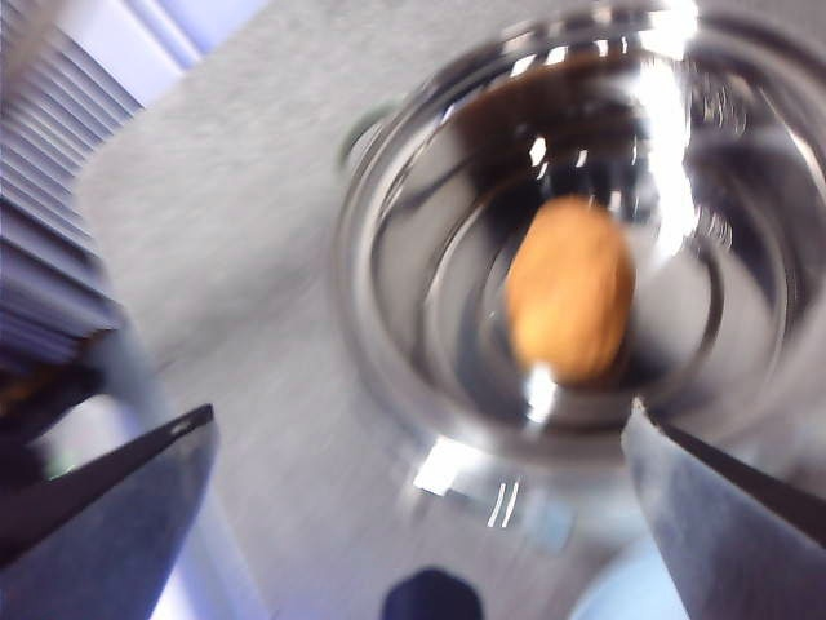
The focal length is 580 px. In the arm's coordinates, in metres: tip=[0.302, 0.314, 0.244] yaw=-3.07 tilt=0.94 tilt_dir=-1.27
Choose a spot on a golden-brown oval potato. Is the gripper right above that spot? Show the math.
Golden-brown oval potato: at (571, 288)
Where the gripper would land: (541, 557)
Gap right in the picture ≈ 0.036 m
Gap up in the picture ≈ 0.102 m
Picture right, in the arm's axes = (cos(yaw), sin(yaw)) = (cos(-3.07), sin(-3.07)) = (-0.997, -0.072)
Picture up, in the arm's axes = (-sin(yaw), cos(yaw)) = (0.072, -0.997)
Move = gap right × picture right + gap up × picture up = 0.036 × (-0.997, -0.072) + 0.102 × (0.072, -0.997) = (-0.029, -0.104) m
Goal = tip + move = (0.302, 0.314) + (-0.029, -0.104) = (0.273, 0.210) m
Length of the move = √((-0.029)² + (-0.104)²) = 0.108 m
Lined up (within 0.02 m)? 0.108 ≥ 0.02, so no
